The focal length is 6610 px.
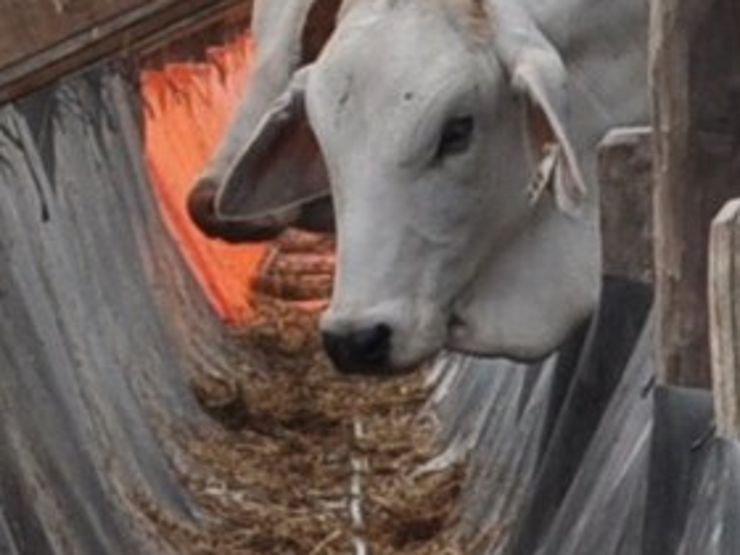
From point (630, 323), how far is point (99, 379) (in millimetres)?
7447

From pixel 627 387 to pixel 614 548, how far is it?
1.00 m

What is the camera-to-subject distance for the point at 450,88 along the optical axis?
617 inches

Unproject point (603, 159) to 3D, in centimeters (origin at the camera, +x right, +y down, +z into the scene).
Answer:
(51, -26, 1448)

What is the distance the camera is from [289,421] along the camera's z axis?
2689cm

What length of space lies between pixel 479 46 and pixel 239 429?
10.8m

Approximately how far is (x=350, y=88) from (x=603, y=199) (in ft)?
3.89

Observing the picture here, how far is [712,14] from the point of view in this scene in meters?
12.2

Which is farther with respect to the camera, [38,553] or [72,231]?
[72,231]

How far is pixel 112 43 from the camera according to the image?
17452mm

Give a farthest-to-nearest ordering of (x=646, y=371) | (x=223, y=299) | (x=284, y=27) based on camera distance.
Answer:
(x=223, y=299) > (x=284, y=27) > (x=646, y=371)

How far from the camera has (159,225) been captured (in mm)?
33770

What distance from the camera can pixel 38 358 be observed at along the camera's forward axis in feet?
62.1

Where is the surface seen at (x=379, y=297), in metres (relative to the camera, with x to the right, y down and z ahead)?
(0.02, 0.05, 15.35)

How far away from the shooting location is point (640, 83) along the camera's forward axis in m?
16.3

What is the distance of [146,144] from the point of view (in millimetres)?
37524

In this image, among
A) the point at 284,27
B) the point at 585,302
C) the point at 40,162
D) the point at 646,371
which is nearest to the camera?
the point at 646,371

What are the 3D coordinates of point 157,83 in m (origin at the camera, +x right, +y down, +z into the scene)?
(-1.32, -1.21, 41.10)

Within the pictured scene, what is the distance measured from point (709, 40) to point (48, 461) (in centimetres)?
518

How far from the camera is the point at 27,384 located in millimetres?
18007

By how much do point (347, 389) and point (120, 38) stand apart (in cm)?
1165

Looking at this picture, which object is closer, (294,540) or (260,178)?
(260,178)

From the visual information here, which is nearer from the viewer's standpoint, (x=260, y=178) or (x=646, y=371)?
(x=646, y=371)
